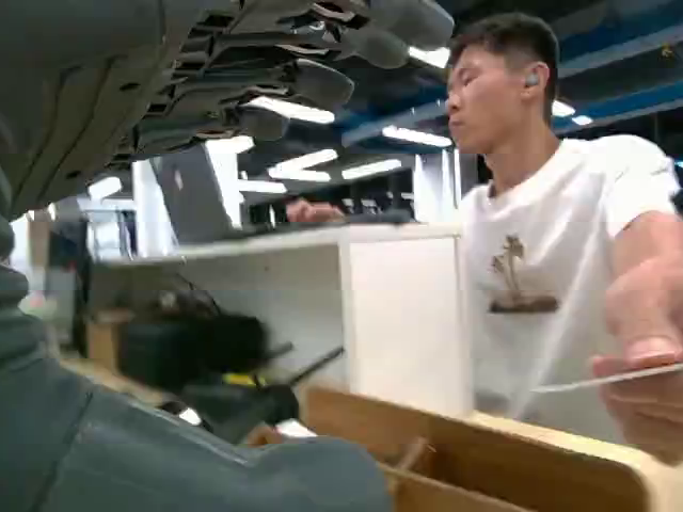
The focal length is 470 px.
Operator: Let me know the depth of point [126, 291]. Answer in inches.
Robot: Around 40.8 inches.
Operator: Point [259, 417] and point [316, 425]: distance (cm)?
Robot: Around 22.6 centimeters.
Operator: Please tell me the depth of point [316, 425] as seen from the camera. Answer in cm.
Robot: Around 27.1 centimeters.
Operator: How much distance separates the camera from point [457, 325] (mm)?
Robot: Around 532 millimeters.
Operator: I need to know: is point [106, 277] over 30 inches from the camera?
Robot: Yes.
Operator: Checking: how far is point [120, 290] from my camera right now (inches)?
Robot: Around 41.5 inches.
